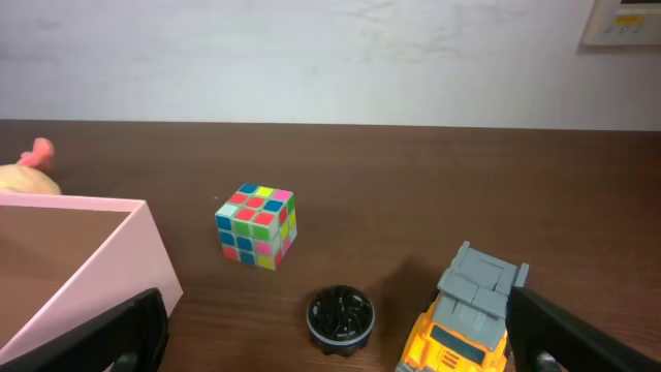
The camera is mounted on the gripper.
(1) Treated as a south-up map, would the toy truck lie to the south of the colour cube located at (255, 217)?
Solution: no
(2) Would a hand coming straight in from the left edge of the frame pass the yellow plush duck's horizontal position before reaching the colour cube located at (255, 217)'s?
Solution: yes
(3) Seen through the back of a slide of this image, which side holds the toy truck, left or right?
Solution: left
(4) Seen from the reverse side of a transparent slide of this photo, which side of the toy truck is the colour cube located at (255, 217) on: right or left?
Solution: right
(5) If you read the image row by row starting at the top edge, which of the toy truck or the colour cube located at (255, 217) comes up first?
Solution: the colour cube
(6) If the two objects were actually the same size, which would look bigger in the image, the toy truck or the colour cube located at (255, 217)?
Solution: the toy truck
